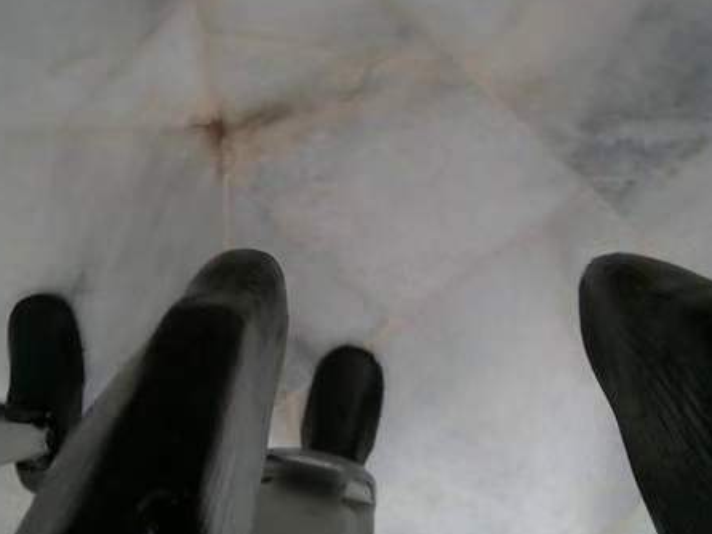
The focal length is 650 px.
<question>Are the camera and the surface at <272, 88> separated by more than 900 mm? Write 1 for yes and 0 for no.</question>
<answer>0</answer>
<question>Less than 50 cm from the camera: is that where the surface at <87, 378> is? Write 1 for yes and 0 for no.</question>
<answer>0</answer>
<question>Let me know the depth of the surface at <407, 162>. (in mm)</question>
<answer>648 mm</answer>
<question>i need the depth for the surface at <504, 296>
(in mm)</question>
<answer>641 mm</answer>
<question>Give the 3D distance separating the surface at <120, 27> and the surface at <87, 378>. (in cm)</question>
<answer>36.9 cm</answer>
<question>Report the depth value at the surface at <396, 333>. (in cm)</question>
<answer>64.6 cm</answer>
